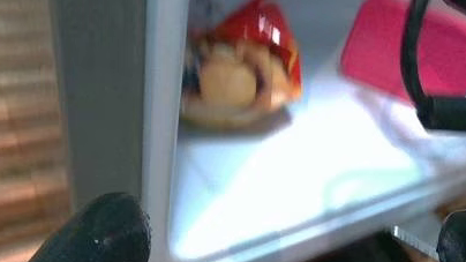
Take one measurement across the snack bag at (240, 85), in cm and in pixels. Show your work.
True size: about 5.9 cm
Endpoints: (224, 19), (249, 122)
Size in pixels = sqrt((249 - 224)^2 + (122 - 19)^2) = 106 px
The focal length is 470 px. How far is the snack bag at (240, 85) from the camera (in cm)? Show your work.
Distance = focal length * true size / size in pixels = 470 * 5.9 / 106 = 26.2 cm
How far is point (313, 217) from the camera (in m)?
0.245
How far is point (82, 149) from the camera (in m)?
0.131
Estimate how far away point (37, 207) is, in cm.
25.4
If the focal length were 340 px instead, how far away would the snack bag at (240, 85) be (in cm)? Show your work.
Distance = focal length * true size / size in pixels = 340 * 5.9 / 106 = 18.9 cm
